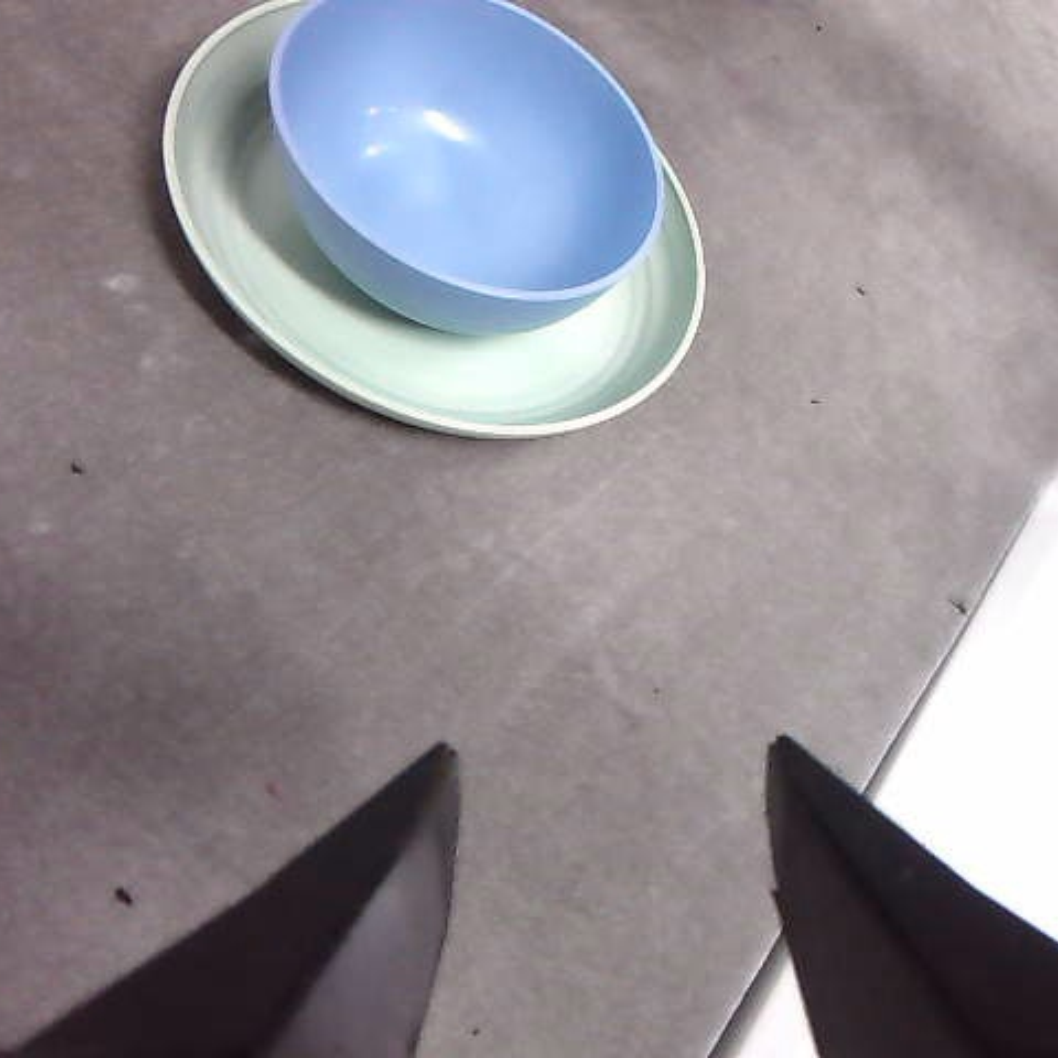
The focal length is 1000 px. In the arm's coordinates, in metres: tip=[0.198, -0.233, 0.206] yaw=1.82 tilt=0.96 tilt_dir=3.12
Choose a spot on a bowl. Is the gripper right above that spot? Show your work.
Bowl: at (470, 155)
Going straight down, the gripper lands at: (376, 979)
Offset right in the image ≈ -0.003 m
Offset up in the image ≈ 0.301 m
Image right, in the arm's axes = (cos(yaw), sin(yaw)) = (cos(1.82), sin(1.82)) = (-0.247, 0.969)
Image up, in the arm's axes = (-sin(yaw), cos(yaw)) = (-0.969, -0.247)
Move = offset right × image right + offset up × image up = -0.003 × (-0.247, 0.969) + 0.301 × (-0.969, -0.247) = (-0.291, -0.077) m
New position = tip + move = (0.198, -0.233) + (-0.291, -0.077) = (-0.093, -0.310) m
Length of the move = √((-0.291)² + (-0.077)²) = 0.301 m
Lined up (within 0.02 m)? 0.301 ≥ 0.02, so no
